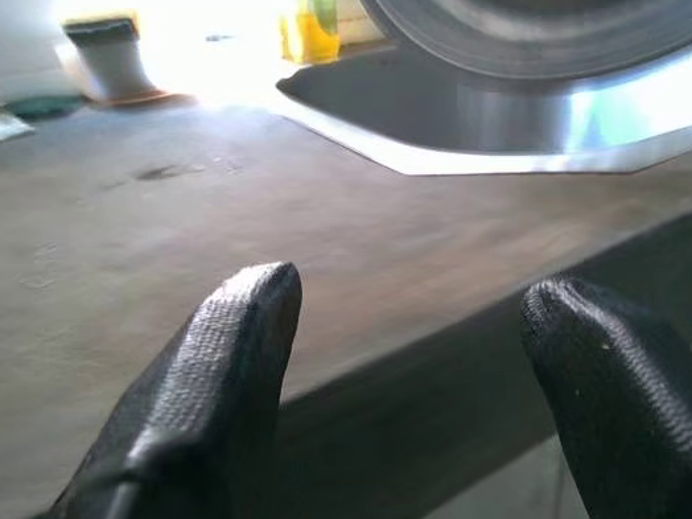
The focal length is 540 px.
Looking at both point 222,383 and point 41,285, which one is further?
point 41,285

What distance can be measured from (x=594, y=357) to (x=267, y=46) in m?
0.656

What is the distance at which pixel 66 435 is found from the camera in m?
0.136

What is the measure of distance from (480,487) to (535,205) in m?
0.114

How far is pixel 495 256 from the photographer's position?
7.41 inches

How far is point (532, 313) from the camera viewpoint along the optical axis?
99 mm

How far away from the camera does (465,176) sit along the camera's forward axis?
25.8 cm

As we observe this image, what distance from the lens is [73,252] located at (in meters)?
0.236

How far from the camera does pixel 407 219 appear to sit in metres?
0.225

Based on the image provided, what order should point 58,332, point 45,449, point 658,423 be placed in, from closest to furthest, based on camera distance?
point 658,423, point 45,449, point 58,332

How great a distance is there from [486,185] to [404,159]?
0.188 feet

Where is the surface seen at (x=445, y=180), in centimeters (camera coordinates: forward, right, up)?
(25.8, 4.9, 3.8)

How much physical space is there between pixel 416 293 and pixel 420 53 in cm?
15.6

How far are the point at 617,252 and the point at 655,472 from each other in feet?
0.474

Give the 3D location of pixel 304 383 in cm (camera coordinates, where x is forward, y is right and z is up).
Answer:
(14.0, -1.0, -3.2)

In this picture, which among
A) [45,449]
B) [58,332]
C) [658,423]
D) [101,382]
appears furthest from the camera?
[58,332]

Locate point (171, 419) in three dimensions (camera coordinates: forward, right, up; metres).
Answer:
(0.062, -0.019, -0.018)

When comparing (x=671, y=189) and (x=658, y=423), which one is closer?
(x=658, y=423)

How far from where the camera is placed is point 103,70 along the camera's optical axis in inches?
21.63

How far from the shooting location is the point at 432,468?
6.63 inches

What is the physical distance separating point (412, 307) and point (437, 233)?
5.3cm

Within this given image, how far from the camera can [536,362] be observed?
97 millimetres

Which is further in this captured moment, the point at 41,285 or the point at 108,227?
the point at 108,227
